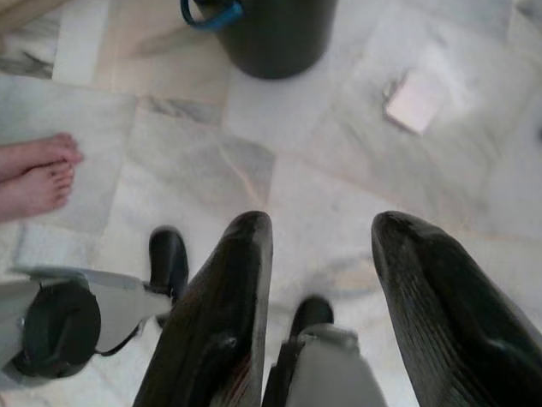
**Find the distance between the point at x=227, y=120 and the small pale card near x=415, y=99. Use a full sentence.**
The vector from the point at x=227, y=120 to the small pale card near x=415, y=99 has a length of 38.7 cm.

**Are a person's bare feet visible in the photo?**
Yes, on the left side.

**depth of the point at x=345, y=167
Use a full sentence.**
From where the picture was taken, the point at x=345, y=167 is about 69.6 cm away.

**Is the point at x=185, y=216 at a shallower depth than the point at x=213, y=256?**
No

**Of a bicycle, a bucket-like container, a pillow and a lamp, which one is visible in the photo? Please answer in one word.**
Container

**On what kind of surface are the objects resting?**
A pale, marble-like tiled floor

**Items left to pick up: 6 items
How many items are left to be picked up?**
6 items

